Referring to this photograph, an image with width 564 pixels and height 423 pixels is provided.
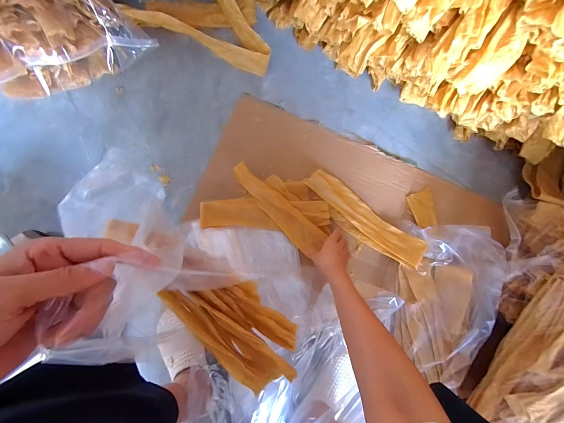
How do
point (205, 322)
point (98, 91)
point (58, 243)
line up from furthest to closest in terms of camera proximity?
1. point (98, 91)
2. point (205, 322)
3. point (58, 243)

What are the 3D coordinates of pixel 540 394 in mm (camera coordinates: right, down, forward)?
(475, 336, 452)

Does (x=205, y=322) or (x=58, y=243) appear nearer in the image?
(x=58, y=243)

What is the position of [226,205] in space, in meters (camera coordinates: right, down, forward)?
(-0.135, -0.013, 0.593)

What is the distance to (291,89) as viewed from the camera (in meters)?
0.69

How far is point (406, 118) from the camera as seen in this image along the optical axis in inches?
27.51

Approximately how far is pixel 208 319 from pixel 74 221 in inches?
10.04

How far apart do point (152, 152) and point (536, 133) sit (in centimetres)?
97.3

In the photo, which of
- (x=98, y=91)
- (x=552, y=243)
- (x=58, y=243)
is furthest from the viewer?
(x=98, y=91)

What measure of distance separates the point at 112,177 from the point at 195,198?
19.5 centimetres

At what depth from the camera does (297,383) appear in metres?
0.55

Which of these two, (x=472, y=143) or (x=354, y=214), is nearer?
(x=354, y=214)

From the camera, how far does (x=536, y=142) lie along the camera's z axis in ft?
2.08

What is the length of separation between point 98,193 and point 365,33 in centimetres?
64.6

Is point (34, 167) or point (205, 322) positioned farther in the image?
point (34, 167)

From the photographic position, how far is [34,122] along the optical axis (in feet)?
1.98

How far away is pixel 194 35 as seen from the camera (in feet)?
2.04

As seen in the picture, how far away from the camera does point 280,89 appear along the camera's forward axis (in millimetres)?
690

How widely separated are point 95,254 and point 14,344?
0.07 meters

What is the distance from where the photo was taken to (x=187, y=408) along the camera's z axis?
46.8 cm

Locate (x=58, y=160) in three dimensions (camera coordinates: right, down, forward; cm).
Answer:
(-57.2, -12.9, 62.9)

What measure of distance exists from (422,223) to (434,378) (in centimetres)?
35.5

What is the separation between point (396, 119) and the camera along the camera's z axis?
698mm
